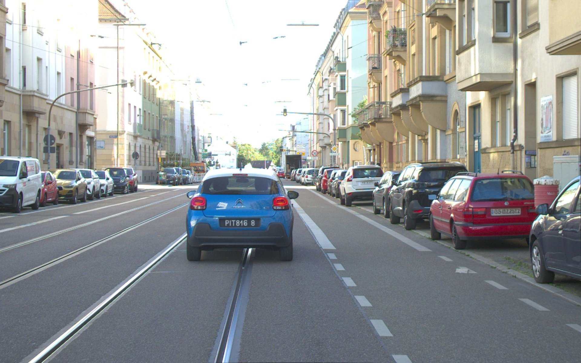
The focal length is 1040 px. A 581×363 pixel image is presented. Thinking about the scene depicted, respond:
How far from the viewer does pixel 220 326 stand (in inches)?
392

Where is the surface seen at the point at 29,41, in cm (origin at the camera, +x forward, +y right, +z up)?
(5269, -1318, 687)

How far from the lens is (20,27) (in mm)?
50916

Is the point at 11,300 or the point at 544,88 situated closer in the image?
the point at 11,300

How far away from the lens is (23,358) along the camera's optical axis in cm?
827

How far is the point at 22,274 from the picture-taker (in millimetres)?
14738

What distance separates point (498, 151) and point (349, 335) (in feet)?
84.2

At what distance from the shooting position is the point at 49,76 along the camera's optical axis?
55.5 m

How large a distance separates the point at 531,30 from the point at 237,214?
17113 mm

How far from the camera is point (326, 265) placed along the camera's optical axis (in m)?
16.0

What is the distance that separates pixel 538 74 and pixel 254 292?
1867 centimetres

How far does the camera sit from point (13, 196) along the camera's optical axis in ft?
116

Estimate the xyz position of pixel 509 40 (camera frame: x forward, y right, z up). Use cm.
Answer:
(3100, 659, 406)

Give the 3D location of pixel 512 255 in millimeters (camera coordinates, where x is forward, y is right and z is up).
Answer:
(18109, 3906, -1346)

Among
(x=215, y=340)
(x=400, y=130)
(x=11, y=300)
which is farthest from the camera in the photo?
(x=400, y=130)

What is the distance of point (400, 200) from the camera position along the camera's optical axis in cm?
2900

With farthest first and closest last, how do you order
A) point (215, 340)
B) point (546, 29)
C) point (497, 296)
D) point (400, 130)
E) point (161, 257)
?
1. point (400, 130)
2. point (546, 29)
3. point (161, 257)
4. point (497, 296)
5. point (215, 340)

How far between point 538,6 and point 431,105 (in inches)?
513

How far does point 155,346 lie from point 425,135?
4171 cm

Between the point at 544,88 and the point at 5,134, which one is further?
the point at 5,134

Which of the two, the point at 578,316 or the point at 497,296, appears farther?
the point at 497,296

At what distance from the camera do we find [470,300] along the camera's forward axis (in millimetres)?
12284

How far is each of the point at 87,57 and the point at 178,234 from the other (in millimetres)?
47366
